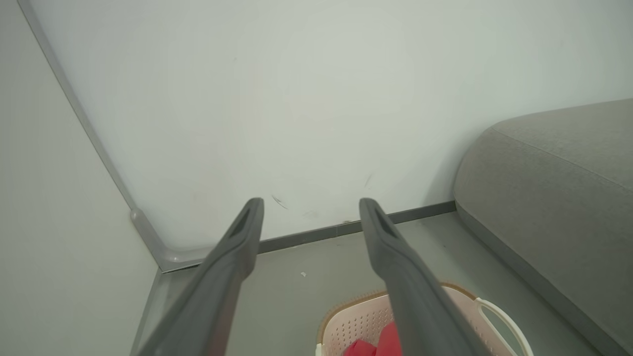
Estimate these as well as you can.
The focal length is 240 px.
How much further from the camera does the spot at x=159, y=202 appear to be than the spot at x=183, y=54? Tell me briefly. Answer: Around 13.9cm, I think.
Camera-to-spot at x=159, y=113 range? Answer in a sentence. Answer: I'd estimate 49.2cm.
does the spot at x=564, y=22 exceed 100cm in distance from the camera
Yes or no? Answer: no
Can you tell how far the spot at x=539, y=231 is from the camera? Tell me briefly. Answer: Close to 45.0cm.
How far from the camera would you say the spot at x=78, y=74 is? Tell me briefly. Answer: Estimated at 42.8cm.
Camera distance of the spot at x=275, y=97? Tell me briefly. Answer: Approximately 52.0cm.
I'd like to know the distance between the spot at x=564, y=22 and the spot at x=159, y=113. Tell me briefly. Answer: About 94.9cm apart.
